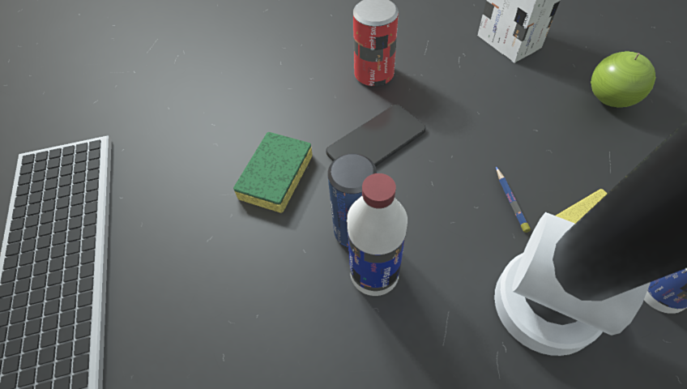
Estimate the camera's range to the can at (374,41). [inches] Reply in plain English.
The can at (374,41) sits 26.1 in from the camera.
What's the depth to pixel (61,147) in inches? Reply in plain English.
The camera sees pixel (61,147) at a depth of 26.6 in.
Which has more distance from the camera: the pencil at (514,203) or pixel (77,79)? Reply in plain English.
Comparing how far pixel (77,79) and the pencil at (514,203) are from the camera, the farther is pixel (77,79).
From this vantage point, how far off is the sponge at (274,172) in inches? Reply in plain English.
The distance from the camera to the sponge at (274,172) is 24.4 in.
Looking at this photo, what's the depth of the keyboard at (56,268) in inches? Reply in plain English.
The keyboard at (56,268) has a depth from the camera of 22.1 in.
i need the depth for pixel (610,327)
[inches] Reply in plain English.
Pixel (610,327) sits 16.3 in from the camera.
How far does the camera sit from pixel (292,192) in inches? Reply in plain English.
Pixel (292,192) lies at roughly 24.6 in from the camera.
